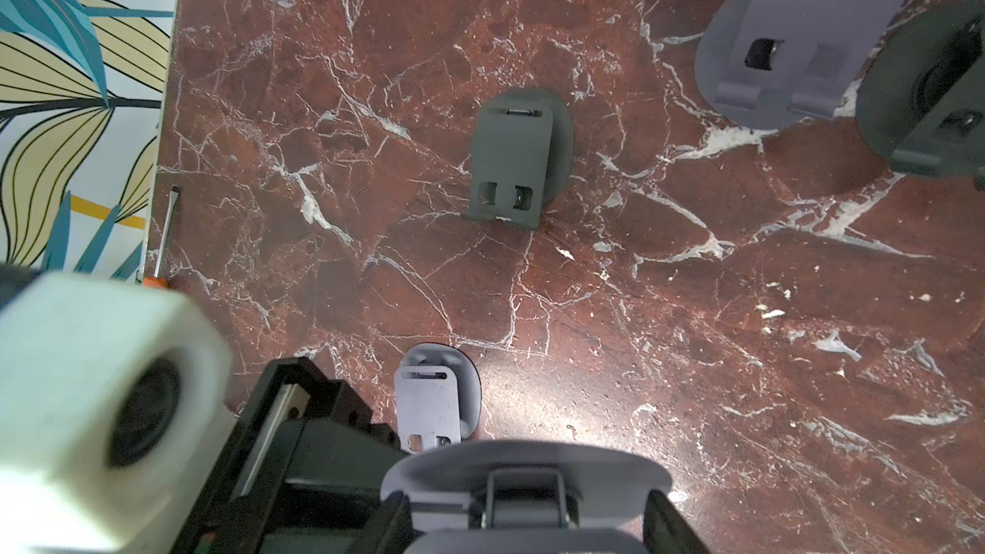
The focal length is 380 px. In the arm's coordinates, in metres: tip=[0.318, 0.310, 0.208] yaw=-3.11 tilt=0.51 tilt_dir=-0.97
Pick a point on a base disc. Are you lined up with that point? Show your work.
Base disc: at (524, 464)
Spot straight below the gripper: (525, 510)
Gap right in the image ≈ 0.000 m
Gap up in the image ≈ 0.012 m
Image right, in the arm's axes = (cos(yaw), sin(yaw)) = (cos(-3.11), sin(-3.11)) = (-1.000, -0.032)
Image up, in the arm's axes = (-sin(yaw), cos(yaw)) = (0.032, -1.000)
Move = gap right * image right + gap up * image up = 0.000 * (-1.000, -0.032) + 0.012 * (0.032, -1.000) = (0.000, -0.012) m
Goal = tip + move = (0.318, 0.310) + (0.000, -0.012) = (0.318, 0.298) m
Distance to move = sqrt(0.000^2 + (-0.012)^2) = 0.012 m
Lined up (within 0.02 m)? 0.012 < 0.02, so yes
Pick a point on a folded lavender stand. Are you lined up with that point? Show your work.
Folded lavender stand: at (435, 406)
Spot straight below the gripper: (525, 510)
Gap right in the image ≈ -0.131 m
Gap up in the image ≈ -0.043 m (measured in the arm's xy plane; from this camera angle, the point appears above the landing spot)
Image right, in the arm's axes = (cos(yaw), sin(yaw)) = (cos(-3.11), sin(-3.11)) = (-1.000, -0.032)
Image up, in the arm's axes = (-sin(yaw), cos(yaw)) = (0.032, -1.000)
Move = gap right * image right + gap up * image up = -0.131 * (-1.000, -0.032) + (-0.043) * (0.032, -1.000) = (0.130, 0.047) m
Goal = tip + move = (0.318, 0.310) + (0.130, 0.047) = (0.448, 0.357) m
Distance to move = sqrt(0.130^2 + 0.047^2) = 0.138 m
Lined up (within 0.02 m)? 0.138 >= 0.02, so no
